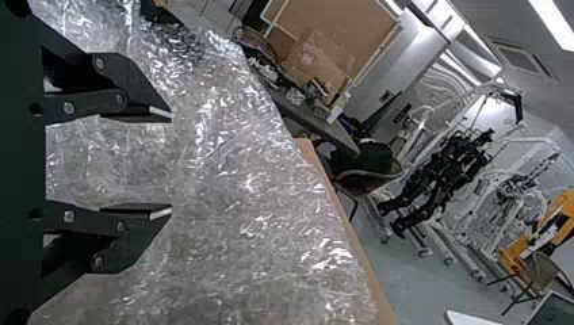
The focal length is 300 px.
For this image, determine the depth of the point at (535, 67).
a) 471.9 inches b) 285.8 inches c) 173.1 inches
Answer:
c) 173.1 inches
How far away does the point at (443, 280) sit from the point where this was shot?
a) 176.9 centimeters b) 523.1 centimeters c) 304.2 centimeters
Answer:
c) 304.2 centimeters
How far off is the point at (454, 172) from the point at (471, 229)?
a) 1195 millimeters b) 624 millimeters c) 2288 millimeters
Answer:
c) 2288 millimeters
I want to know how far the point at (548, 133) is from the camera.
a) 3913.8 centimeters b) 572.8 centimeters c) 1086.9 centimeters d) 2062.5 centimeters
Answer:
b) 572.8 centimeters
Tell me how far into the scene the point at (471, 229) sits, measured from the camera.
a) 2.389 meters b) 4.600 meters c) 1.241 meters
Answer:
b) 4.600 meters
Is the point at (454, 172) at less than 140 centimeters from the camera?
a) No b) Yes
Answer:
a) No
